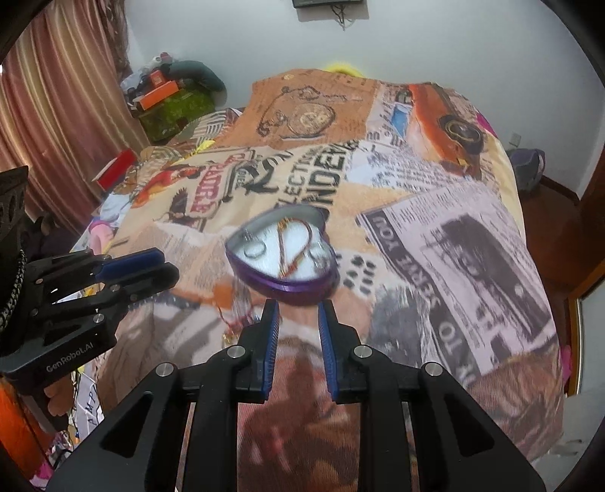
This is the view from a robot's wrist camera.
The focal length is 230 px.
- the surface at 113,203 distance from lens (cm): 72
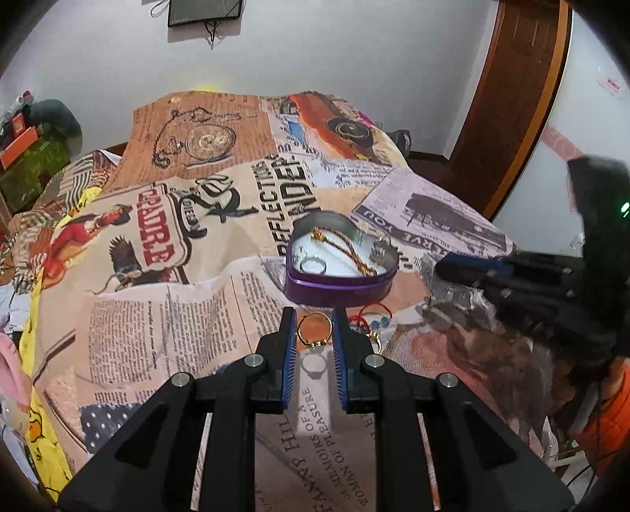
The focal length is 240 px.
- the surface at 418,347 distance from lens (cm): 17
